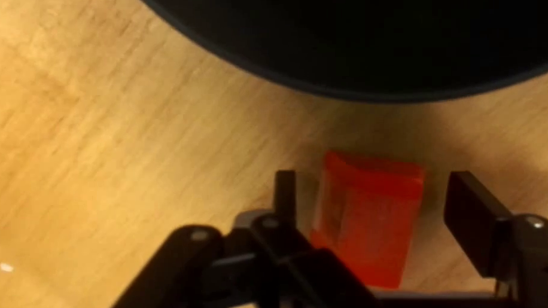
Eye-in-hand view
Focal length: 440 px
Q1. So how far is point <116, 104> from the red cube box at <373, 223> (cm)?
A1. 11.0 cm

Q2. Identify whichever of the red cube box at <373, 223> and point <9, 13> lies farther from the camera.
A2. point <9, 13>

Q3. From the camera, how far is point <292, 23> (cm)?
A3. 13.8 cm

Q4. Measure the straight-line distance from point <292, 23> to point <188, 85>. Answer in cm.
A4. 5.4 cm

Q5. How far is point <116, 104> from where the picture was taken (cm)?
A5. 17.8 cm

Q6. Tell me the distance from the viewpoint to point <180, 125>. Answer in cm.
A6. 17.7 cm

